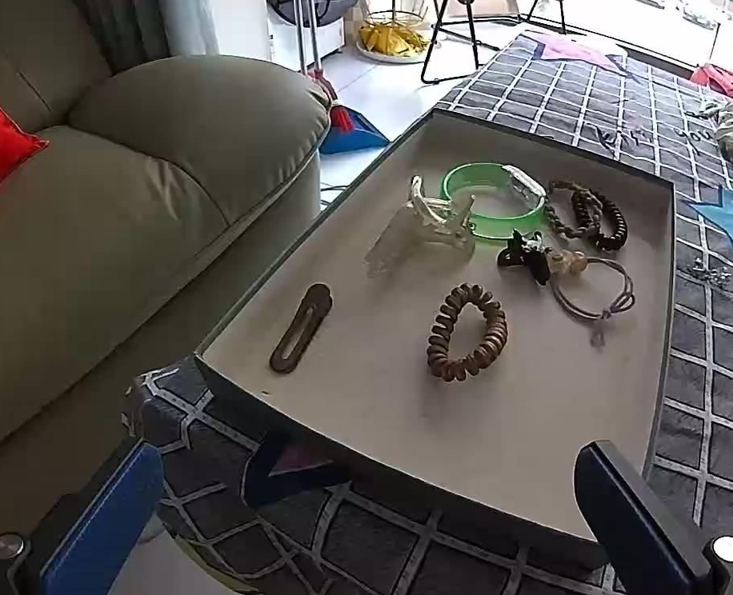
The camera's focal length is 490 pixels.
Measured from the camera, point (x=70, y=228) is 0.485 m away.
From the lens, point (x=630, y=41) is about 1.817 m away.
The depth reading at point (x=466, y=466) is 0.219 m.
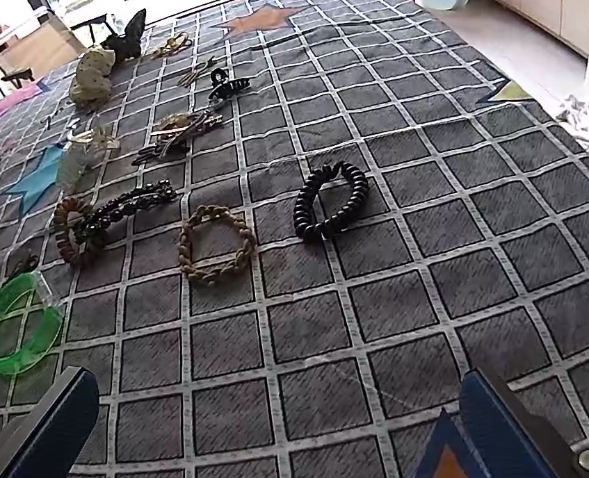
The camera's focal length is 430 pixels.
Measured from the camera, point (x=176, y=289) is 0.242 m away.
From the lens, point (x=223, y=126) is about 0.354 m away.
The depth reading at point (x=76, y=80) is 0.475 m.
